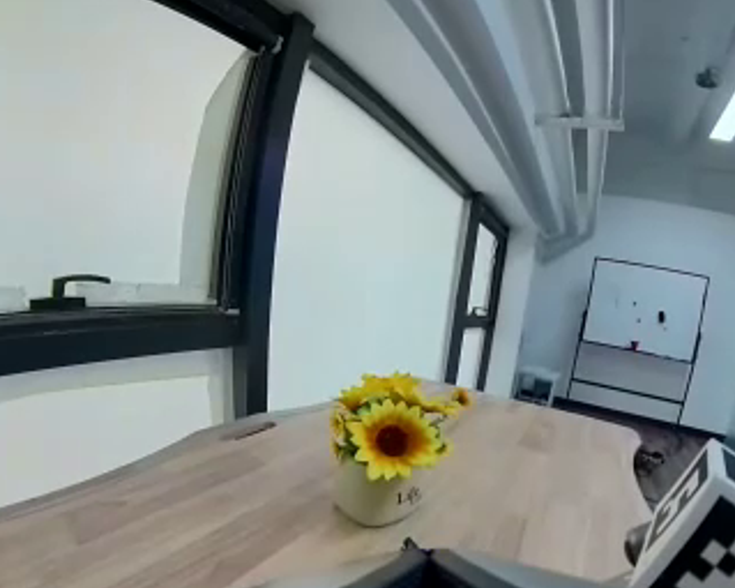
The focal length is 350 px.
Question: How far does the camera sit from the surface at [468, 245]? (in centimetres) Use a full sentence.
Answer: The surface at [468, 245] appears at a camera distance of 224.3 cm.

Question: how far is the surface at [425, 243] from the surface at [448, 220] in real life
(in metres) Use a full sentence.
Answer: The distance separating the surface at [448, 220] and the surface at [425, 243] is roughly 0.317 m.

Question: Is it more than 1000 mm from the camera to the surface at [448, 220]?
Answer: Yes.

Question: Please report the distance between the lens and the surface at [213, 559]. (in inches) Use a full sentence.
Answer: The camera is separated from the surface at [213, 559] by 11.0 in.

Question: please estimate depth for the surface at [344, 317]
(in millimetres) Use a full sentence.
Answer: In camera coordinates, the surface at [344, 317] has a depth of 1368 mm.

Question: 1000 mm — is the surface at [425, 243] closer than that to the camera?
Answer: No.

